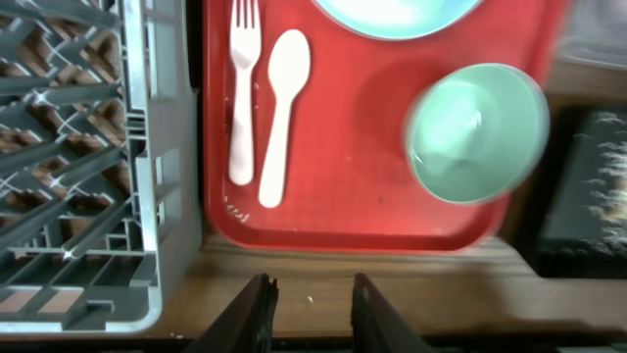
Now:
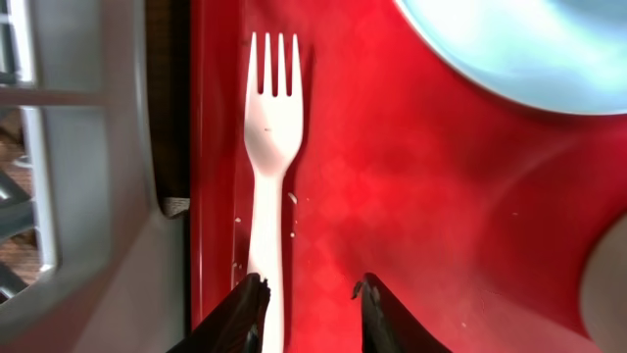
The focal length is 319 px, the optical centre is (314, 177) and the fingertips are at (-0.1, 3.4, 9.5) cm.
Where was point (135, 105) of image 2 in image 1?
[181, 19]
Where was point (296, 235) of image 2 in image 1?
[258, 107]
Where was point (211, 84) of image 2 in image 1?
[213, 20]
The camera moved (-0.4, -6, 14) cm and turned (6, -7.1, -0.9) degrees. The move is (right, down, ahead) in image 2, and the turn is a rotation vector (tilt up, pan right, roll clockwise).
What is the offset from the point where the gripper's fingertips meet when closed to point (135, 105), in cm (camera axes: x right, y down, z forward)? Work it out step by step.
In image 1: (181, 19)
Lens distortion: small
With the camera's turn undone = (181, 19) rotated by (-6, 7.1, 0.9) degrees = (232, 63)
Disparity in x = 232 − 135 = 97 px
Pixels from centre = 232 − 314 = -82 px
Depth = (focal length × move right − pixels from centre × move ahead) ÷ disparity = (319 × (-0.4) − (-82) × 14) ÷ 97 = (-127.6 − (-1148)) ÷ 97 = 1020.4 ÷ 97 = 10.5 cm
Right of the camera = (x − centre x) × depth ÷ focal length = (135 − 314) × 10.5 ÷ 319 = -5.9 cm
Down from the camera = (y − centre y) × depth ÷ focal length = (105 − 177) × 10.5 ÷ 319 = -2.4 cm
From the fingertips = (right, down, depth) − fingertips = (-5.9, -2.4, 10.5) − (-0.1, 3.4, 9.5) = (-5.8, -5.8, 1.0) cm
Between the fingers? no
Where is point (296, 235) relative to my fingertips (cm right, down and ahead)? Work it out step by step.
In image 1: (258, 107)
Lens distortion: small
With the camera's turn undone = (258, 107) rotated by (-6, 7.1, 0.9) degrees = (300, 142)
Disparity in y = 142 − 235 = -93 px
Pixels from centre = 142 − 177 = -35 px
Depth = (focal length × move down − pixels from centre × move ahead) ÷ disparity = (319 × (-6) − (-35) × 14) ÷ (-93) = (-1914 − (-490)) ÷ (-93) = -1424 ÷ (-93) = 15.3 cm
Right of the camera = (x − centre x) × depth ÷ focal length = (296 − 314) × 15.3 ÷ 319 = -0.9 cm
Down from the camera = (y − centre y) × depth ÷ focal length = (235 − 177) × 15.3 ÷ 319 = 2.8 cm
From the fingertips = (right, down, depth) − fingertips = (-0.9, 2.8, 15.3) − (-0.1, 3.4, 9.5) = (-0.8, -0.6, 5.8) cm
Between the fingers? no
